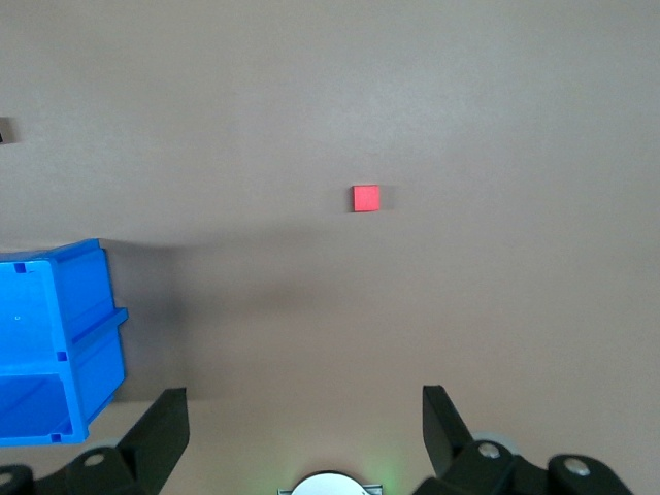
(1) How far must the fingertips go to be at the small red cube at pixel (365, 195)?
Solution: About 17.0 inches
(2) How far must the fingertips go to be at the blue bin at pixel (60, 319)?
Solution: About 17.7 inches
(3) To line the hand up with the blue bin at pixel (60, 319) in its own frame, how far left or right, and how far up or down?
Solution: 12.4 inches to the left, 2.4 inches down
